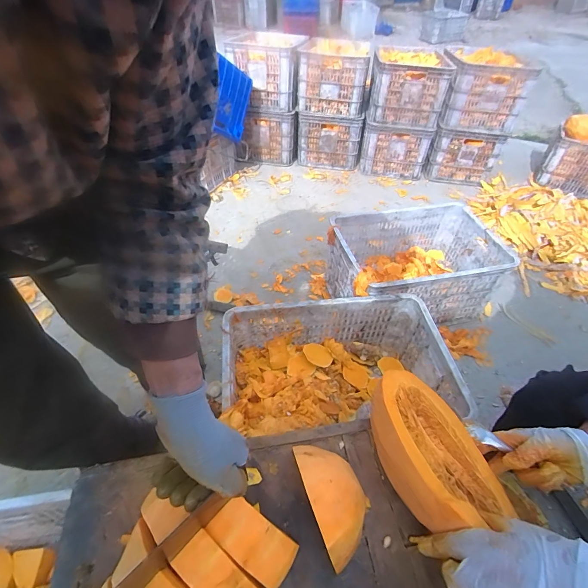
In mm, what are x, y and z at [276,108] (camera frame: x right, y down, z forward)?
(-89, -922, 1695)

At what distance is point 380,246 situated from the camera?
48.52 inches

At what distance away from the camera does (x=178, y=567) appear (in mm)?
351

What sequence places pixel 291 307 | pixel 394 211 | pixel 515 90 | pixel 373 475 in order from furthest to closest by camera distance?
pixel 515 90 → pixel 394 211 → pixel 291 307 → pixel 373 475

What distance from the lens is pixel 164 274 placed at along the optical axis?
11.29 inches

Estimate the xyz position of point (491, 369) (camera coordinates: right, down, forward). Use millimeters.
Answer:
(568, 217, 980)

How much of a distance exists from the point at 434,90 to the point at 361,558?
1.696 metres

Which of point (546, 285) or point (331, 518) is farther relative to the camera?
point (546, 285)

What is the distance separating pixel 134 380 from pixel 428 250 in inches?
42.34

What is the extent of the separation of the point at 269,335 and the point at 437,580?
0.597 metres

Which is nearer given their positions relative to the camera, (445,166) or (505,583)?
(505,583)

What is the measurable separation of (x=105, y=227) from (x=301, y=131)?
5.496ft

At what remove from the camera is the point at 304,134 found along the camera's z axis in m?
1.751

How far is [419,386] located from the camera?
0.474 metres

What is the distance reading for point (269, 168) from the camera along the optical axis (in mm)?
1803

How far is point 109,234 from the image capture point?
0.275 m

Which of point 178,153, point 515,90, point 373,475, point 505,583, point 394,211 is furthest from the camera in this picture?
point 515,90

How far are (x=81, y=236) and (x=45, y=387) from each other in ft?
0.792

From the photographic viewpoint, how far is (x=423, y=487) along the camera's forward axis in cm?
35.6

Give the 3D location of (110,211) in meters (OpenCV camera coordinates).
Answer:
(-0.144, -0.065, 0.267)

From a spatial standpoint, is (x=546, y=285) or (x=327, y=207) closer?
(x=546, y=285)

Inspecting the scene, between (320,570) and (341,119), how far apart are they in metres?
1.727

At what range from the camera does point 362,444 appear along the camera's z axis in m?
0.475
